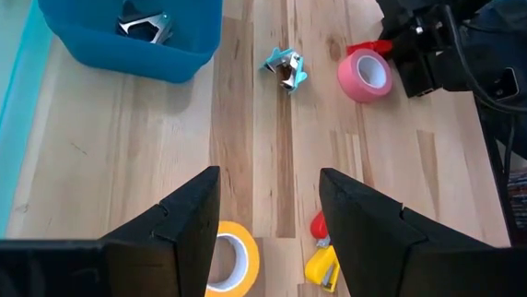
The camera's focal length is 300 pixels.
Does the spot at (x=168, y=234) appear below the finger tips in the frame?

yes

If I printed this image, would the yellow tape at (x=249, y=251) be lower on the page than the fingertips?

yes

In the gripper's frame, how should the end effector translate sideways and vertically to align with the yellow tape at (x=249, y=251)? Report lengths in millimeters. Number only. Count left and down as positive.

8, 115

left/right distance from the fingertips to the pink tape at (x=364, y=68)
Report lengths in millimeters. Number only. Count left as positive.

-132

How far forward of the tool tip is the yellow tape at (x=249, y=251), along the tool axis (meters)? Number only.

0.097

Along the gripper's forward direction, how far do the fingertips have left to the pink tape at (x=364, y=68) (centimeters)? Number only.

26.9

